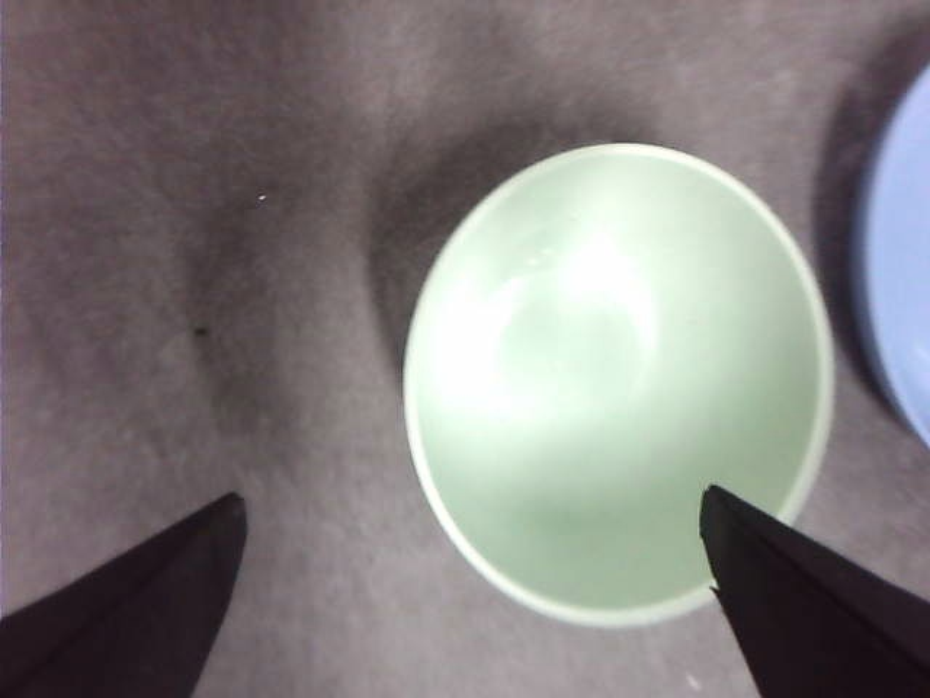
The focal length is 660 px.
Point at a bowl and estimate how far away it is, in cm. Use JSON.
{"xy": [618, 378], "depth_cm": 24.2}
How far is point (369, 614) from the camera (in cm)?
22.9
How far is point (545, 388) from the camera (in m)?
0.238
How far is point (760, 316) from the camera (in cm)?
22.1
